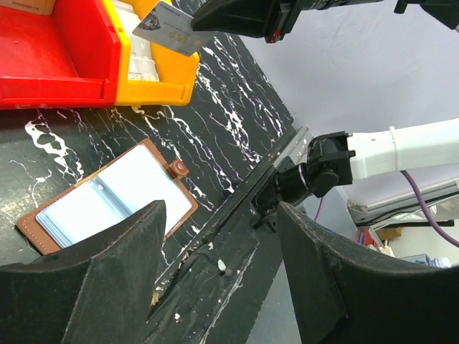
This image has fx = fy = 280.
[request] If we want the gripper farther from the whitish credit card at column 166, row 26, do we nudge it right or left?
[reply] right
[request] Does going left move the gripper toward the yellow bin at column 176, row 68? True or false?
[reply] True
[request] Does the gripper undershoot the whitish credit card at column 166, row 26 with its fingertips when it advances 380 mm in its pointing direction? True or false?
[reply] False
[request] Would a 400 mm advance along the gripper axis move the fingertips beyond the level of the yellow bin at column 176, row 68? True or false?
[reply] True
